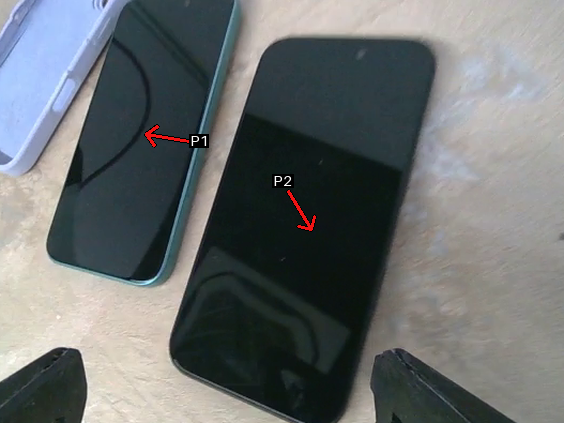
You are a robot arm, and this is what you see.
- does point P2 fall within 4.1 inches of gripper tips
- Yep
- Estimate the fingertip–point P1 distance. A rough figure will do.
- 5 inches
